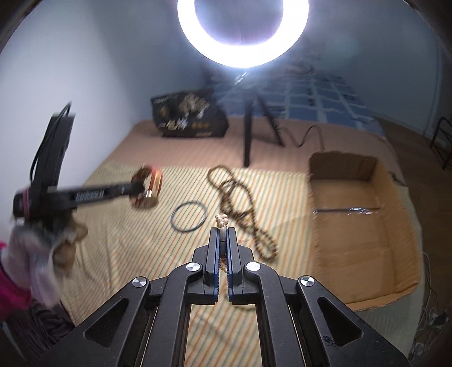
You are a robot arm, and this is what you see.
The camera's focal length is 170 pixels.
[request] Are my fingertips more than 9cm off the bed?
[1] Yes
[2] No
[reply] [1] Yes
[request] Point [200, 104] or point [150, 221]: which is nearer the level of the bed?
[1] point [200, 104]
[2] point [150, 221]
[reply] [2] point [150, 221]
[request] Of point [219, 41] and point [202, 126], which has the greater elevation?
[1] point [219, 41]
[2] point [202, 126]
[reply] [1] point [219, 41]
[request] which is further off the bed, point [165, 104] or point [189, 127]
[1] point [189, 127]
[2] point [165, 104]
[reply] [2] point [165, 104]
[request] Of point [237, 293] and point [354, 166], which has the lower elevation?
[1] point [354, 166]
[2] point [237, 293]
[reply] [1] point [354, 166]
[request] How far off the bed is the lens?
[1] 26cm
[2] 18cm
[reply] [1] 26cm
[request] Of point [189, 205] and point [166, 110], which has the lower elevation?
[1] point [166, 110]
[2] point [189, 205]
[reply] [2] point [189, 205]
